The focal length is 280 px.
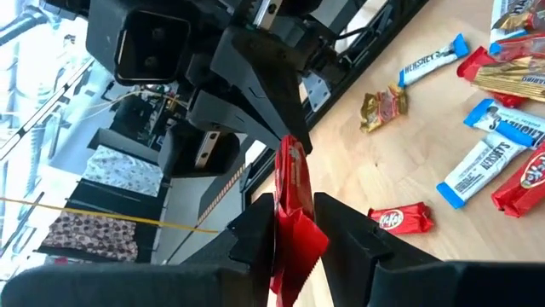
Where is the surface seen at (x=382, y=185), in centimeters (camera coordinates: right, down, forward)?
(14.8, 4.0, 37.5)

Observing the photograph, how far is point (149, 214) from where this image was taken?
502.9cm

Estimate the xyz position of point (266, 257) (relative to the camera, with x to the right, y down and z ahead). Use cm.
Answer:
(-0.2, 2.7, 7.2)

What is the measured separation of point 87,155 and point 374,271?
5.383 meters

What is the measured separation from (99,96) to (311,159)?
4960 millimetres

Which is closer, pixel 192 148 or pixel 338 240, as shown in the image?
pixel 338 240

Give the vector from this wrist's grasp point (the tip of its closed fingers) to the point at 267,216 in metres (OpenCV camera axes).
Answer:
(-0.012, -0.002, -0.030)

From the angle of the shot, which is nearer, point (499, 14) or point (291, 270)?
point (291, 270)

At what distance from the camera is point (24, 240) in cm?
392.4

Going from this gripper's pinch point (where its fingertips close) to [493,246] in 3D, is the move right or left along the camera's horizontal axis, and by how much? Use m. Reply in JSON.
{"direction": "right", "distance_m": 0.187}

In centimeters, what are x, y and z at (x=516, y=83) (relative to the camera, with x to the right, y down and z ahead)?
(23.6, -7.0, 26.6)

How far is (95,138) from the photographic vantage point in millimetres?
4519

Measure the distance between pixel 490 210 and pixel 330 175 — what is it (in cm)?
24.4

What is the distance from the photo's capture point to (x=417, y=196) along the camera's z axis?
12.81 inches

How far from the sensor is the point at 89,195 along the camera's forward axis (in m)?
4.709

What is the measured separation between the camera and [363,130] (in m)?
0.441

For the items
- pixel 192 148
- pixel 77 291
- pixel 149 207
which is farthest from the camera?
pixel 149 207

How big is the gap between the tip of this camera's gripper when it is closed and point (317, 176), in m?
0.404

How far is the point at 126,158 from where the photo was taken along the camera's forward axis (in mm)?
5126

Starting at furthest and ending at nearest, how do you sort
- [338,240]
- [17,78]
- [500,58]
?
[17,78]
[500,58]
[338,240]

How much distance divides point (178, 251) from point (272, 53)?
4259mm

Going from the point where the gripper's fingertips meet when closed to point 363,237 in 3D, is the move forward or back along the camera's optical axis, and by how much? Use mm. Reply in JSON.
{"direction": "back", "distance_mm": 41}

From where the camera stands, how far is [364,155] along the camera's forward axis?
1.398 feet

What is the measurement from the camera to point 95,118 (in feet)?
14.657

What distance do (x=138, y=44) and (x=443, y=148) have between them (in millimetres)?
325

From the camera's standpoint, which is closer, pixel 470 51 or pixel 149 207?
pixel 470 51

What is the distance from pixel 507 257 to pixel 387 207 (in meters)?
0.134
